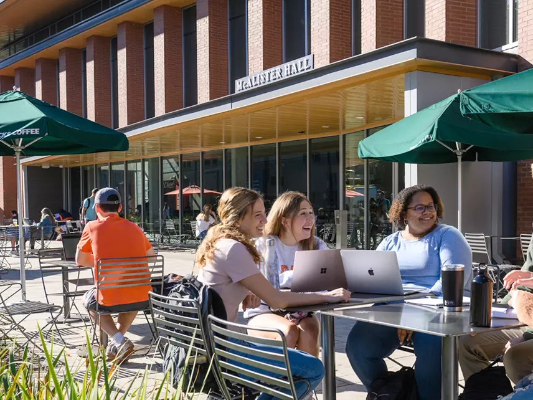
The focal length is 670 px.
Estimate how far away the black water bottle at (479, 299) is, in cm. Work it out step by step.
Edges: (483, 263), (479, 327)
True size ~ 29.3 cm
Size in pixels = sqrt((483 - 479)**2 + (327 - 263)**2) = 64 px
Distance from the camera = focal length * true size / size in pixels = 670 * 29.3 / 64 = 306.7 cm
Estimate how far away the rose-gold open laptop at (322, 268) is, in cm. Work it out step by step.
Edges: (291, 279), (347, 279)
True size ~ 35.4 cm
Size in pixels = 347 - 291 = 56 px
Distance from the camera = focal length * true size / size in pixels = 670 * 35.4 / 56 = 423.5 cm
